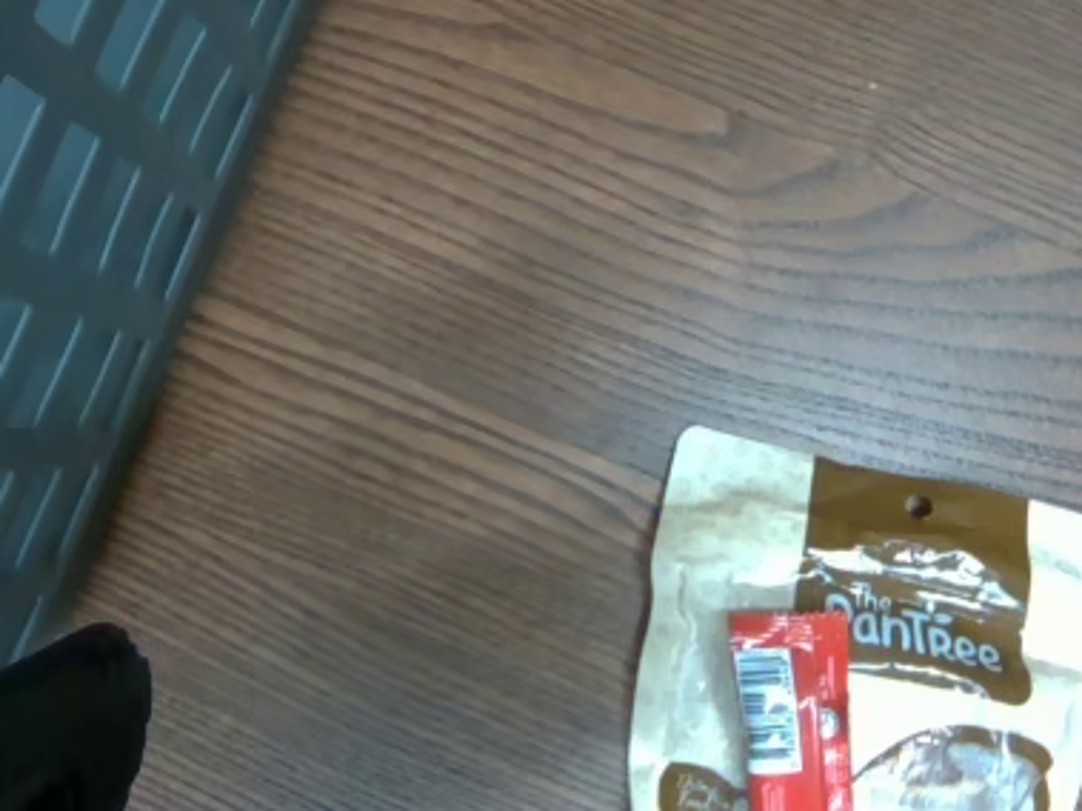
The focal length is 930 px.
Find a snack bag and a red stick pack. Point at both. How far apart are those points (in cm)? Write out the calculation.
Snack bag: at (992, 589), depth ≈ 27.7 cm
Red stick pack: at (786, 643), depth ≈ 26.1 cm
Offset in the image plane ≈ 6.5 cm
Depth offset = 27.7 - 26.1 = 1.6 cm
Distance = sqrt(offset in the image plane^2 + depth offset^2) = sqrt(6.5^2 + 1.6^2) = 6.7 cm
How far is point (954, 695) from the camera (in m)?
0.26
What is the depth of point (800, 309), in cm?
30.3
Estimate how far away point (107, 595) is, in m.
0.29
